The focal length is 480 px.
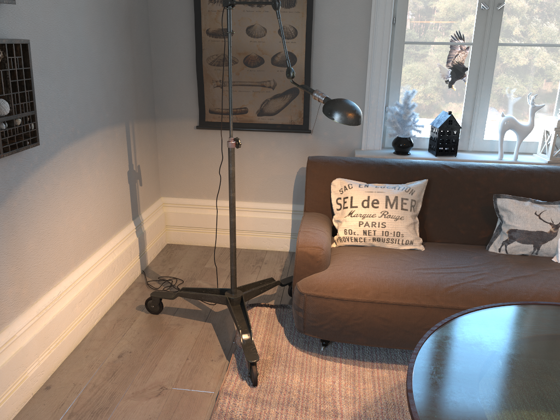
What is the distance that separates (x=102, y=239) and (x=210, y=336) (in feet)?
2.71

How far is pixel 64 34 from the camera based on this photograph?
7.33ft

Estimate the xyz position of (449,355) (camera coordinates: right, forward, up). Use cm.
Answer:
(56, 160, -49)

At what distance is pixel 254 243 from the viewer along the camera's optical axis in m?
3.56

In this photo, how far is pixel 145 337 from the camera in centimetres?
250

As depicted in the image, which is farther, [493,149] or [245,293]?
[493,149]

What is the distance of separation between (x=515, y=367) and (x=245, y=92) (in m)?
2.32

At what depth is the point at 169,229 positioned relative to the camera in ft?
11.9

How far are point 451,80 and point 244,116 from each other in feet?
4.49

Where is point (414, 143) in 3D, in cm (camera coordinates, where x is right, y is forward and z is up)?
(90, 326, 43)

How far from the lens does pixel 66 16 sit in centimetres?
224

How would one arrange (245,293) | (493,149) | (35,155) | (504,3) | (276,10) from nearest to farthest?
1. (276,10)
2. (35,155)
3. (245,293)
4. (504,3)
5. (493,149)

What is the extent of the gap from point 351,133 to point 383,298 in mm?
1416

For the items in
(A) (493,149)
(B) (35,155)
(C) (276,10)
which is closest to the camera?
(C) (276,10)

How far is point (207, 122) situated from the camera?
333 cm

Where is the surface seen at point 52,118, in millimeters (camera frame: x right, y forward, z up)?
(-1022, 2181, 395)

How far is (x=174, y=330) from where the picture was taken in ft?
8.41

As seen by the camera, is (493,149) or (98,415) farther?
(493,149)

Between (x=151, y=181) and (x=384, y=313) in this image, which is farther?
(x=151, y=181)

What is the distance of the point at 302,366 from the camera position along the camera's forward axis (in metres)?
2.25

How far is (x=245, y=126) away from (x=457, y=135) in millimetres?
1373

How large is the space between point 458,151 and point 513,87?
1.67ft

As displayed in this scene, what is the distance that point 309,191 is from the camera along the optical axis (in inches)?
109
